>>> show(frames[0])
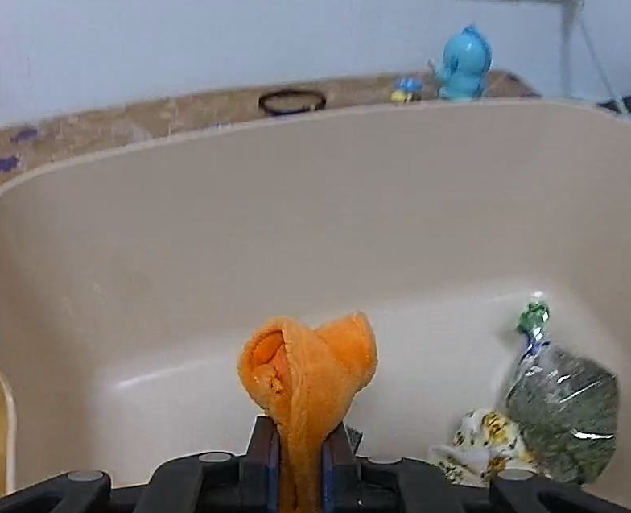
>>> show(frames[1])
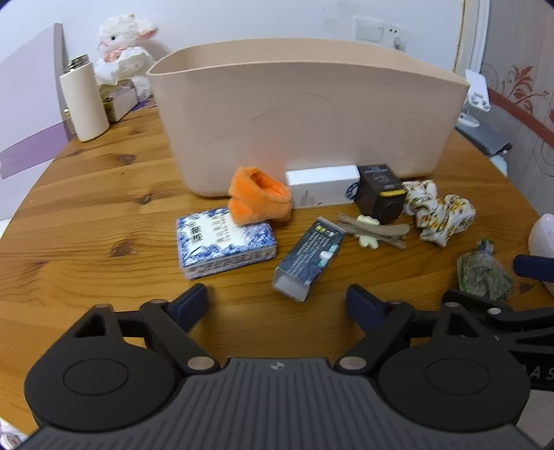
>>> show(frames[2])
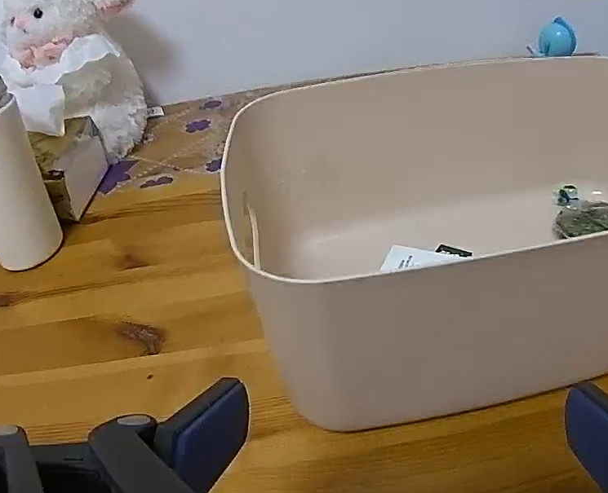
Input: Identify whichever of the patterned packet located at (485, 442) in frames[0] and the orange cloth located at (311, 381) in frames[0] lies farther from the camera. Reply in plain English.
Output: The patterned packet is more distant.
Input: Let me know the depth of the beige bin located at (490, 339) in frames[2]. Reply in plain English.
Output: Looks like 259 mm.
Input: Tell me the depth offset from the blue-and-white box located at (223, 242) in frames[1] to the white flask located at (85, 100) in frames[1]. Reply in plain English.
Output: The white flask located at (85, 100) in frames[1] is farther by 139 mm.
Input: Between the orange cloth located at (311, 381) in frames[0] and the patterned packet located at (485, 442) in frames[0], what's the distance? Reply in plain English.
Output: About 135 mm.
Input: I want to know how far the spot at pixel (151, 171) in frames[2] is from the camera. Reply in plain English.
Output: I'd say 592 mm.
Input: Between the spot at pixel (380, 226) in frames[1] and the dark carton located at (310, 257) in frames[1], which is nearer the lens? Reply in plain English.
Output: Should be the dark carton located at (310, 257) in frames[1].
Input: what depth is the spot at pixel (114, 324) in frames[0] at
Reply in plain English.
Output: 269 mm.
